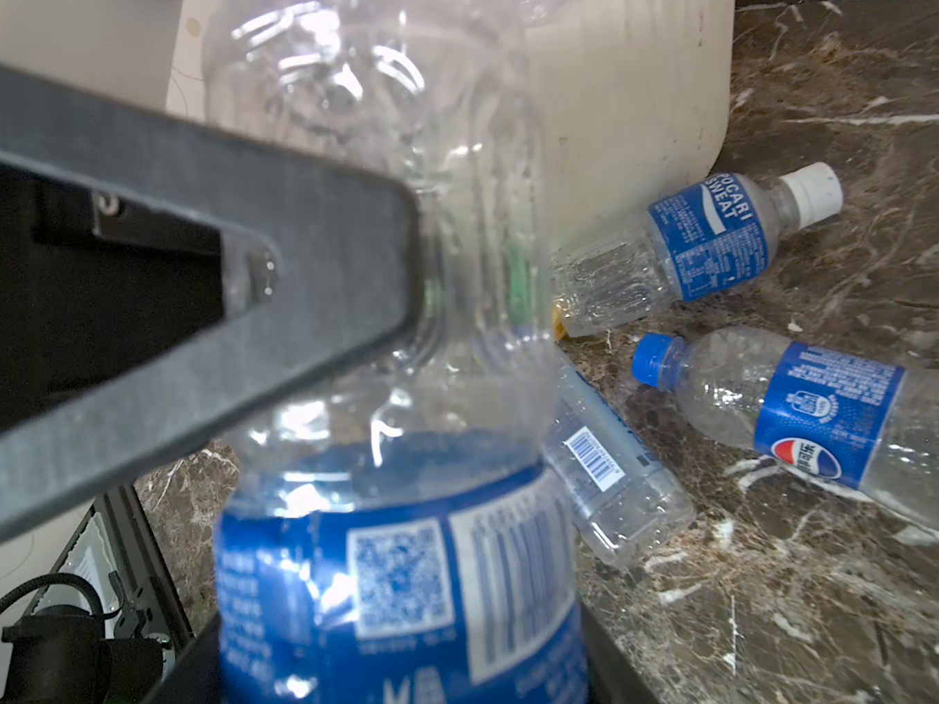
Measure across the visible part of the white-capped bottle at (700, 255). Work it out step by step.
True span: about 6.0 cm
Endpoints: (672, 196), (718, 291)
Span in pixels = sqrt((718 - 672)^2 + (291 - 196)^2) = 106 px
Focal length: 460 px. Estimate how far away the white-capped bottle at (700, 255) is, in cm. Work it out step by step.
Depth = focal length * true span / span in pixels = 460 * 6.0 / 106 = 26.0 cm
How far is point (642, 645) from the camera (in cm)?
25.9
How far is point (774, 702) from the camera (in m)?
0.22
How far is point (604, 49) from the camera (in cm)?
22.5
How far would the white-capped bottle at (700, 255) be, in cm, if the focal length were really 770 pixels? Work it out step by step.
Depth = focal length * true span / span in pixels = 770 * 6.0 / 106 = 43.6 cm
